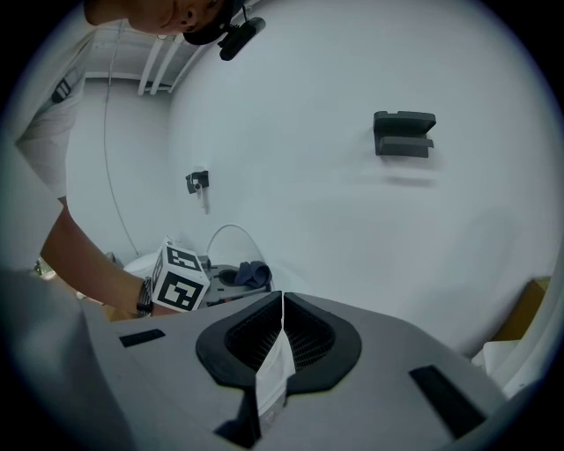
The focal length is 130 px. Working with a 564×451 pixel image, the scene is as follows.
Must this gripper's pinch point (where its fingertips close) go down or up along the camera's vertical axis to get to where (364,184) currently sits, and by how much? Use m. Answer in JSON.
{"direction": "up", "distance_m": 0.194}

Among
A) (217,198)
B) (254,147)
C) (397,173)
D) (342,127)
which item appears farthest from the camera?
(217,198)

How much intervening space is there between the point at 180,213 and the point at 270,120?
1.373 m

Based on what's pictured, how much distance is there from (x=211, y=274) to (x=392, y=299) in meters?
0.611

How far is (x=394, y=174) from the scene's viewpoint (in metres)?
0.318

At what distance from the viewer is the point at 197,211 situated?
39.51 inches

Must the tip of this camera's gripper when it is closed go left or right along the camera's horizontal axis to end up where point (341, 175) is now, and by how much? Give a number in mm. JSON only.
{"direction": "right", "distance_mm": 199}

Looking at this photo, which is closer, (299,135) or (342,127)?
(342,127)

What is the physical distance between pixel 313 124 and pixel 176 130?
5.122 ft

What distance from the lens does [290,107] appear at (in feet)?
1.390

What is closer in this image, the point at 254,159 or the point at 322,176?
the point at 322,176

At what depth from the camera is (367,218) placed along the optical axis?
39.6 centimetres

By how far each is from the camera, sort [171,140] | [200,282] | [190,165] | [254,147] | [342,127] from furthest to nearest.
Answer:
[171,140] > [190,165] > [254,147] > [342,127] > [200,282]

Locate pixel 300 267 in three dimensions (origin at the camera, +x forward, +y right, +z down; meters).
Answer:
(0.590, 0.074, 0.177)

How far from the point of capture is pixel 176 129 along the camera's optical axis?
1008 mm

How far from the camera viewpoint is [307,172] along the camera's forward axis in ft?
1.524

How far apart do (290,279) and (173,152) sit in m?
1.758

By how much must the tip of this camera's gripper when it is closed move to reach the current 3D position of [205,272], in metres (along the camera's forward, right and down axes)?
(0.109, -0.135, 0.028)

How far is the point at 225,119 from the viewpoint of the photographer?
616 mm

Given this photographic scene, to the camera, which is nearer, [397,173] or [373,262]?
[397,173]

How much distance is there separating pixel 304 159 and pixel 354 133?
0.644ft

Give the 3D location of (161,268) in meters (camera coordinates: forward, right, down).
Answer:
(0.129, -0.154, 0.050)

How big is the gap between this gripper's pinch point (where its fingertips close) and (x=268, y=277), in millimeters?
148

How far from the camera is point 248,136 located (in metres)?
0.565

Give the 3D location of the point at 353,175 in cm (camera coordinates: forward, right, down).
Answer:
(38.6, 22.7, -17.1)

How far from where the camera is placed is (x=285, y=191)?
535 mm

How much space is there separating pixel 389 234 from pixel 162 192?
2086mm
